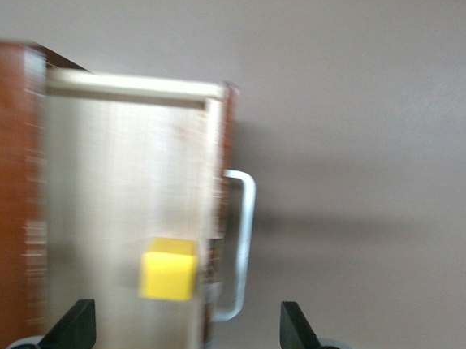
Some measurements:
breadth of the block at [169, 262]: 5.5cm
